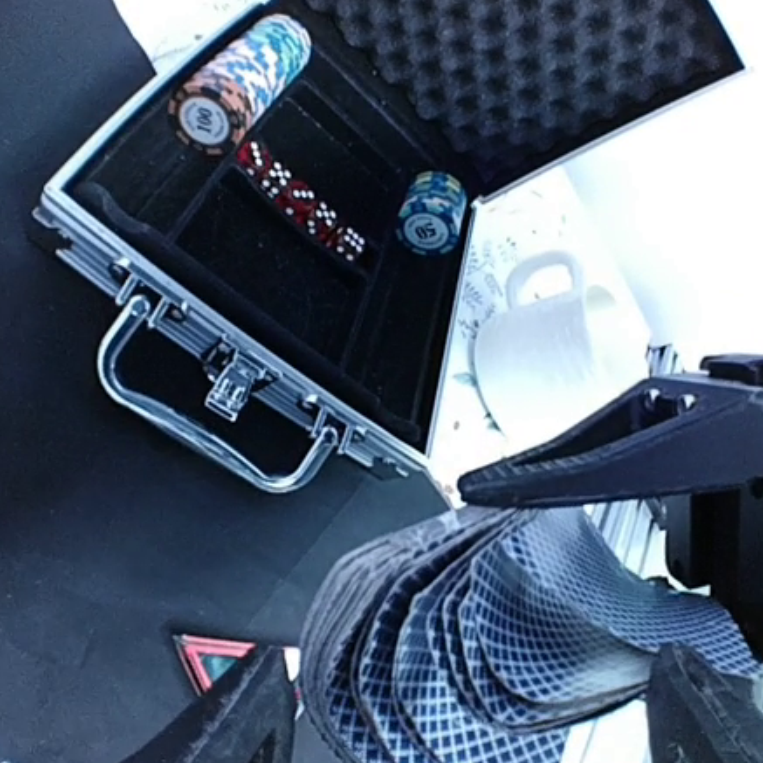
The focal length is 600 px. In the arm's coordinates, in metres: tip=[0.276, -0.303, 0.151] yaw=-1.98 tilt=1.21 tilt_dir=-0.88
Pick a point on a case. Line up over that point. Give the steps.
Case: at (481, 74)
Spot straight below the gripper: (437, 679)
Offset right in the picture: about 0.066 m
Offset up in the picture: about 0.322 m
Picture right, in the arm's axes = (cos(yaw), sin(yaw)) = (cos(-1.98), sin(-1.98)) = (-0.398, -0.917)
Picture up, in the arm's axes = (-sin(yaw), cos(yaw)) = (0.917, -0.398)
Move = offset right * picture right + offset up * picture up = 0.066 * (-0.398, -0.917) + 0.322 * (0.917, -0.398) = (0.269, -0.189) m
New position = tip + move = (0.276, -0.303) + (0.269, -0.189) = (0.545, -0.492) m
Distance to move = sqrt(0.269^2 + (-0.189)^2) = 0.329 m
Lined up before the move (within 0.02 m)? 0.329 >= 0.02, so no
